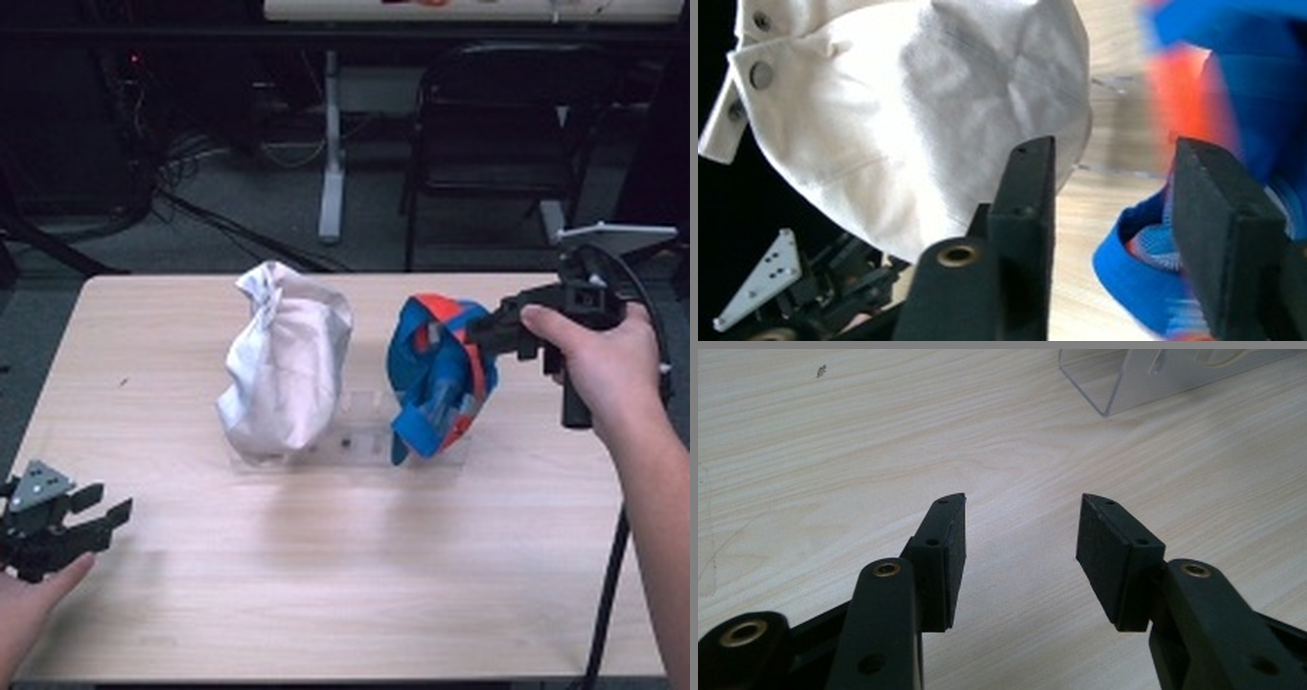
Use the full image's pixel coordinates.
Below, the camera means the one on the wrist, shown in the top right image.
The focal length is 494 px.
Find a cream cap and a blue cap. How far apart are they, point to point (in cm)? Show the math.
Cream cap: pixel (923, 80), depth ≈ 22.9 cm
Blue cap: pixel (1260, 46), depth ≈ 12.0 cm
Gap across the image ≈ 11.6 cm
Depth gap = 22.9 - 12.0 = 10.9 cm
Total distance = √(gap across the image² + depth gap²) = √(11.6² + 10.9²) = 15.9 cm
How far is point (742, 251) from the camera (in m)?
0.947
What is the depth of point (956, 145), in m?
0.242
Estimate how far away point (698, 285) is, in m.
0.898
